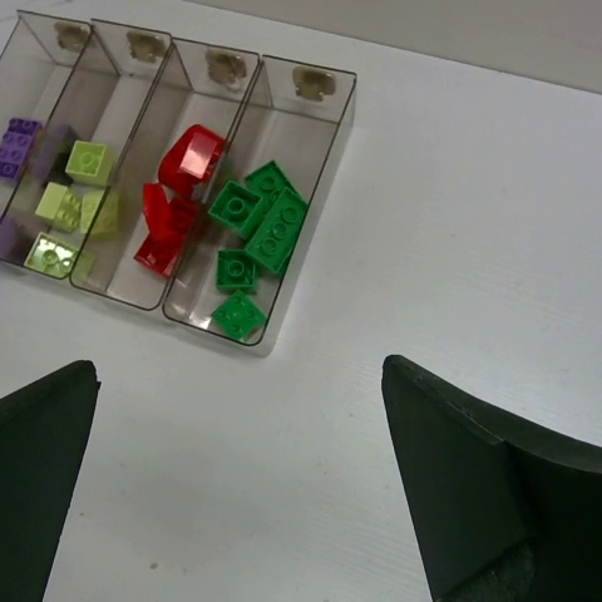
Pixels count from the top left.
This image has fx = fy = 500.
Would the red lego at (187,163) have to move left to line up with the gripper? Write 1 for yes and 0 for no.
0
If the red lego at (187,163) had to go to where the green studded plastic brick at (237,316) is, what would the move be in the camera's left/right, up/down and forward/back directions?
Right by 4.2cm; down by 12.4cm; back by 1.7cm
